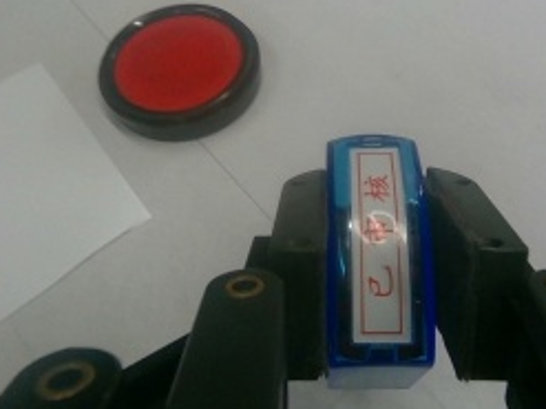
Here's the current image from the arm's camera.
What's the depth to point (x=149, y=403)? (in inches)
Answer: 2.7 in
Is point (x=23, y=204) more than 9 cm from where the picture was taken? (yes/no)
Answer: yes
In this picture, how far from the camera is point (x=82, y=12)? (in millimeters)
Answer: 248 mm
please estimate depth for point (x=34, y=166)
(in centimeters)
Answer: 20.8 cm
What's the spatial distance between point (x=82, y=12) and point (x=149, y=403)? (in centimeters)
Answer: 23.1 cm
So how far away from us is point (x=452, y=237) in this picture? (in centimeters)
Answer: 7.9 cm
